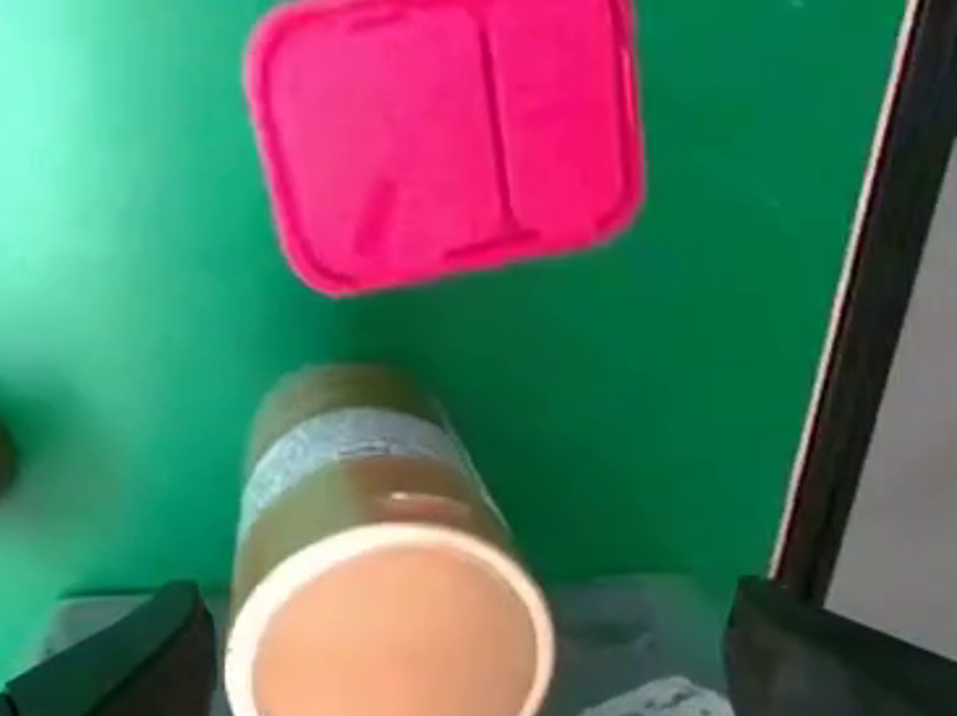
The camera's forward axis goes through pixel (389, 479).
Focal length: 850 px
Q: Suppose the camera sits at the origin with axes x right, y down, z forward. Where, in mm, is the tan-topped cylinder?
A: 0, 28, 138
